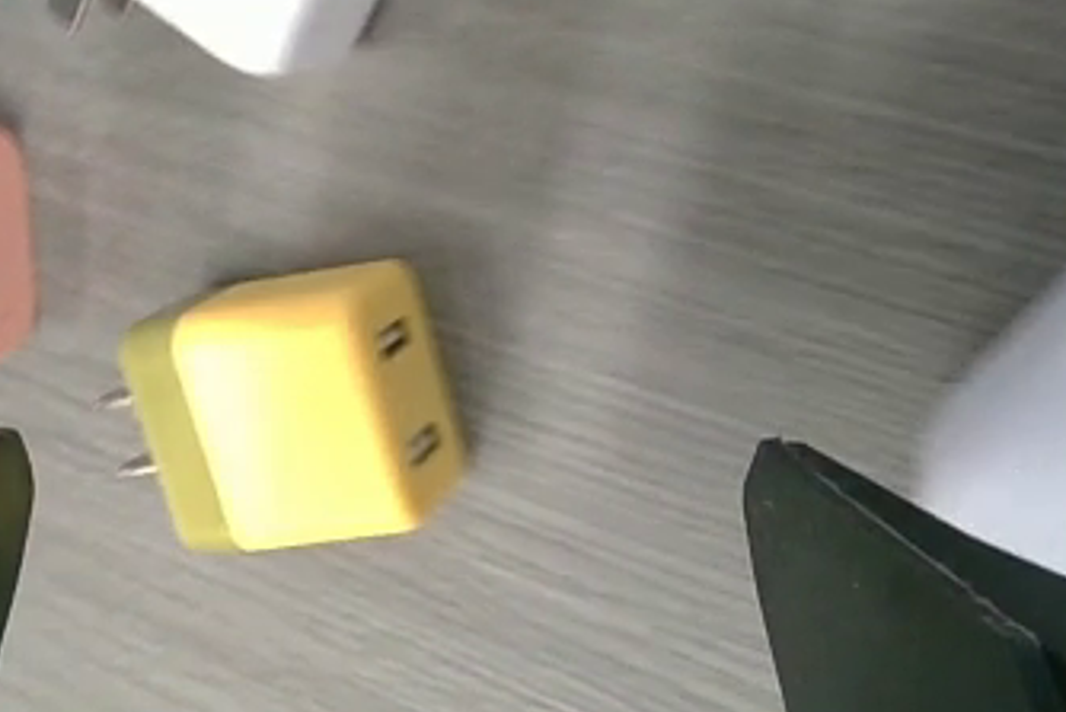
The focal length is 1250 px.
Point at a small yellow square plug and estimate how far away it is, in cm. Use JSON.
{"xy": [298, 407], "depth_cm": 19.0}
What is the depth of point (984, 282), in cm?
16.8
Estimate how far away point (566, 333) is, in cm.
19.7
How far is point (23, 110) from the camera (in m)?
0.229
